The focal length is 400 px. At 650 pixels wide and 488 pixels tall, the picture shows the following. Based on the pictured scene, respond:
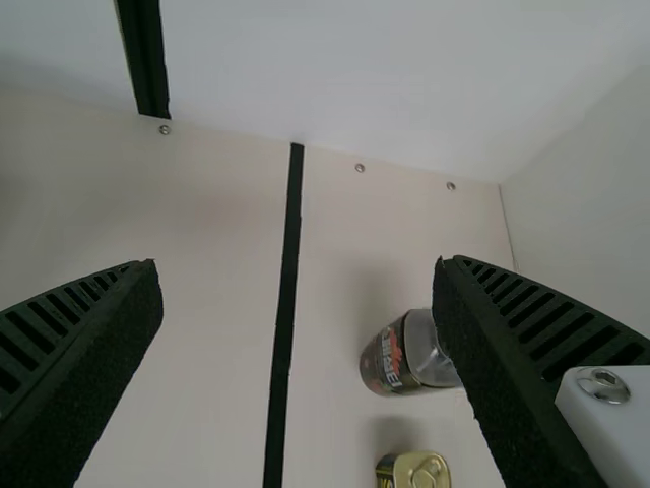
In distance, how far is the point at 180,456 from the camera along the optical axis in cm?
34.9

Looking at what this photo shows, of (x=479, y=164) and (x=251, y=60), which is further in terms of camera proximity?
(x=479, y=164)

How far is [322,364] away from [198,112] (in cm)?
33.7

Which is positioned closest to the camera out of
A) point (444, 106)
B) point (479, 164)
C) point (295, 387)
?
point (295, 387)

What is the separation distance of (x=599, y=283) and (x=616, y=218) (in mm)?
71

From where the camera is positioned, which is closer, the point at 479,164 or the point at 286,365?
the point at 286,365

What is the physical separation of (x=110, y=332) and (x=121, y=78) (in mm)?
457

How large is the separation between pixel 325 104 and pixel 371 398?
1.106 feet

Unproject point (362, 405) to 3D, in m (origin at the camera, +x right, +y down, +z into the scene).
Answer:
(0.038, 0.167, 0.412)

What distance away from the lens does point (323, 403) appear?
402 mm

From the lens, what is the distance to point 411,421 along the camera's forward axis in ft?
1.370

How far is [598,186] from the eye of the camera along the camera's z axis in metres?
0.440

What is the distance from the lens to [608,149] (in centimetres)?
43.3

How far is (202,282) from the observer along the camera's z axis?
0.423 metres

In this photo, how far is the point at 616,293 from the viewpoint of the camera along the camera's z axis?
1.324 feet

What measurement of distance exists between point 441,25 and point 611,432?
41.3 cm

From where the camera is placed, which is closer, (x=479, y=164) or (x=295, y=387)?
(x=295, y=387)

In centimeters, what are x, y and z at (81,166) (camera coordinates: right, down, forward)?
(-27.4, -8.7, 44.4)

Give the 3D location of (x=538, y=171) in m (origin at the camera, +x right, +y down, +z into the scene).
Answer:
(0.287, -0.097, 0.533)

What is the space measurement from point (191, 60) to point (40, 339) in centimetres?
41.8

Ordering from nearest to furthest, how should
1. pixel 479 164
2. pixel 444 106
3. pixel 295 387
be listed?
pixel 295 387 → pixel 444 106 → pixel 479 164

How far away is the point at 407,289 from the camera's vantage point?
19.16 inches

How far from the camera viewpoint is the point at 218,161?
0.495m
